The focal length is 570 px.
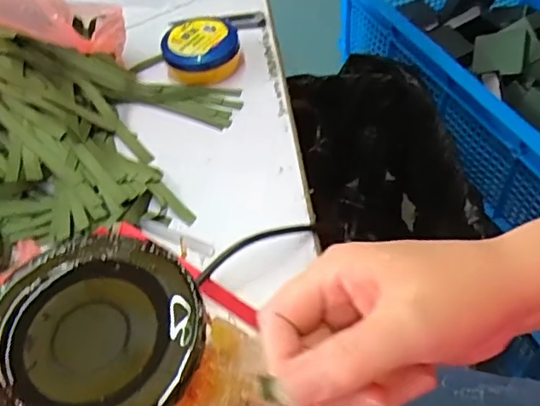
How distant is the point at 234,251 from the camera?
385mm

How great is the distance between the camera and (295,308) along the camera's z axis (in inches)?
9.82

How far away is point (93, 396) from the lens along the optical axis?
27.5 centimetres

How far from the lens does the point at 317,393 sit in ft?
0.739

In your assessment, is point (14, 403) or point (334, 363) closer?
point (334, 363)

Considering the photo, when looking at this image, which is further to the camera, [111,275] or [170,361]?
[111,275]

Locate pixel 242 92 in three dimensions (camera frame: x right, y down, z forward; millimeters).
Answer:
(-25, -100, 517)

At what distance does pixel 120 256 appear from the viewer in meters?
0.316

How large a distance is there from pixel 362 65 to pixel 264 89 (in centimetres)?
49.3

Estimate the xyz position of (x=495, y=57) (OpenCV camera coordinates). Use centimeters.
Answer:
(41.4, -26.7, 106.0)

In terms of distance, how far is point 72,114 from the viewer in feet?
1.595

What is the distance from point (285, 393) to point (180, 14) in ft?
1.576

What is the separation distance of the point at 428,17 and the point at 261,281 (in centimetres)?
99.7

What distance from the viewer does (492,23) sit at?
3.937 ft

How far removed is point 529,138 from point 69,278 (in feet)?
2.150

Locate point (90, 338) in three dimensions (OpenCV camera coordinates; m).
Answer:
(-0.093, 0.070, 0.295)

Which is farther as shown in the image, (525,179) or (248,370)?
(525,179)

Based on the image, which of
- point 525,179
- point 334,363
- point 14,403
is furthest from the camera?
point 525,179

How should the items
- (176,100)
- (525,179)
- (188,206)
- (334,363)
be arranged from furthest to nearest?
(525,179) > (176,100) > (188,206) > (334,363)

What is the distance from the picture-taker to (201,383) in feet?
0.954

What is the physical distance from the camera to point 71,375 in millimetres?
282

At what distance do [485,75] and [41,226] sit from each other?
0.824 m

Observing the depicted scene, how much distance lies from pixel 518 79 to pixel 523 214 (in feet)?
1.039
